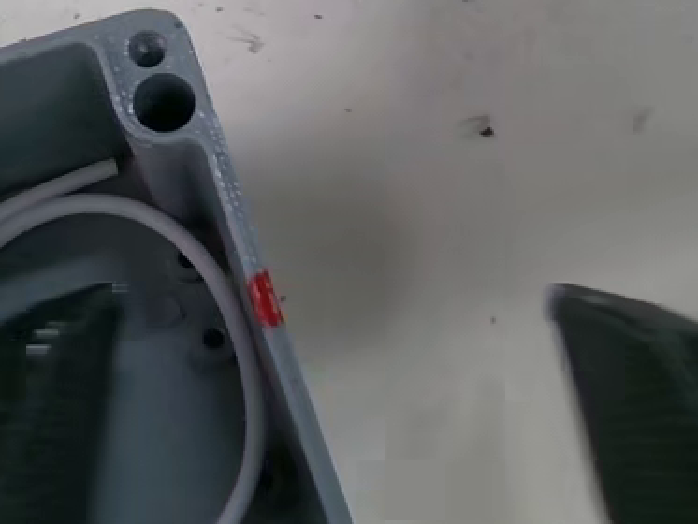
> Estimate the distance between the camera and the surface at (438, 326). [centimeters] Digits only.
13
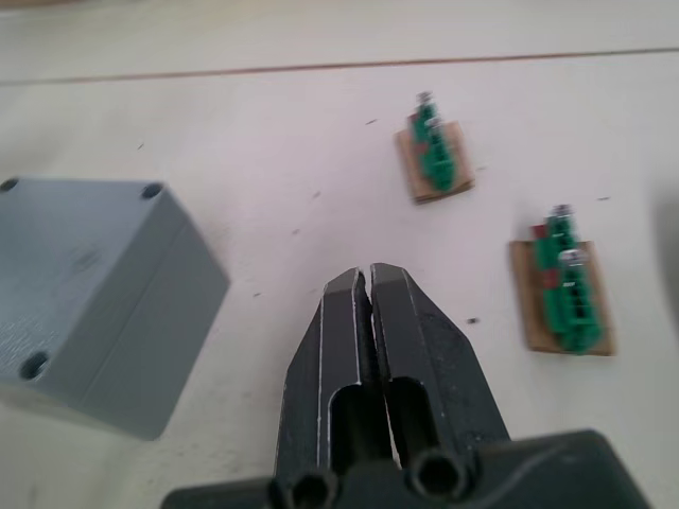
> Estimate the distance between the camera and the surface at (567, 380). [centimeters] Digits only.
13
